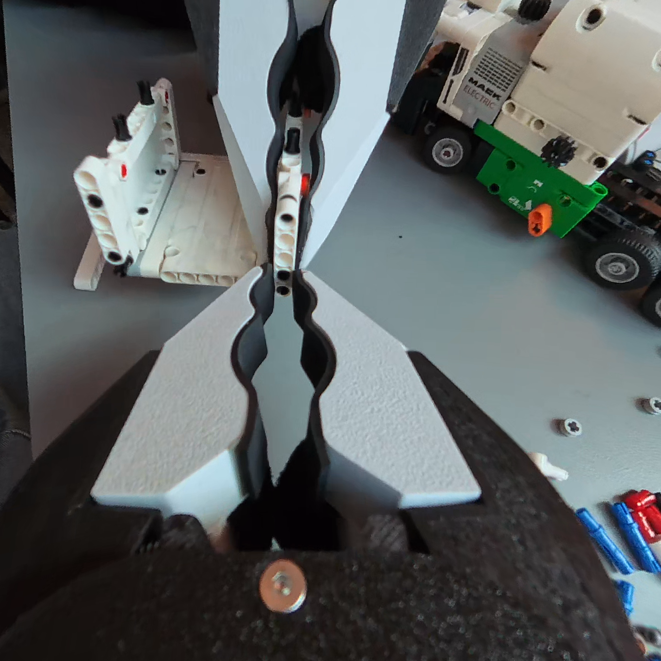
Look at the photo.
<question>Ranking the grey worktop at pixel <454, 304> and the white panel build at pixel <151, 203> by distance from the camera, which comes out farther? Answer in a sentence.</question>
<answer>Comparing the grey worktop at pixel <454, 304> with the white panel build at pixel <151, 203>, the object at greater depth is the grey worktop.</answer>
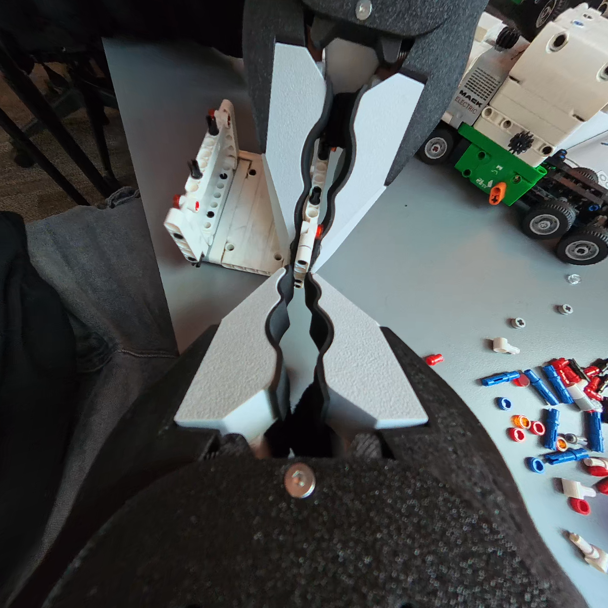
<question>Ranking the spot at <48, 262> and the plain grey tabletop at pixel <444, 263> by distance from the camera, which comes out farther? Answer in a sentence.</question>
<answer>Comparing the spot at <48, 262> with the plain grey tabletop at pixel <444, 263>, the object at greater depth is the spot at <48, 262>.</answer>
